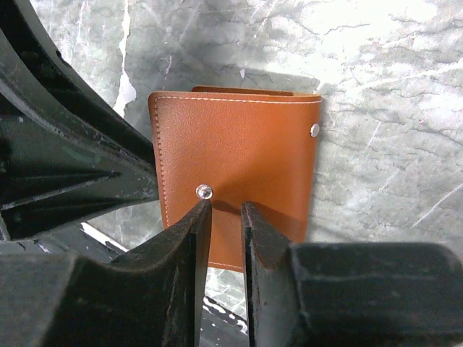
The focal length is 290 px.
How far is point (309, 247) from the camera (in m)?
0.034
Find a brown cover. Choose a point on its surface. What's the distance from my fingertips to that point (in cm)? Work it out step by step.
Where the fingertips would meet: at (230, 203), depth ≈ 14.9 cm
Brown cover: at (243, 142), depth ≈ 13.5 cm
Forward = object depth - fingertip depth = 13.5 - 14.9 = -1.4 cm
Right of the fingertips ≈ 0.6 cm
Down from the fingertips ≈ -3.0 cm
Straight-line distance = √(forward² + right² + down²) = √((-1.4)² + 0.6² + (-3.0)²) = 3.4 cm
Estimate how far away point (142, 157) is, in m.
0.156
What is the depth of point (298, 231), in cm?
15.0
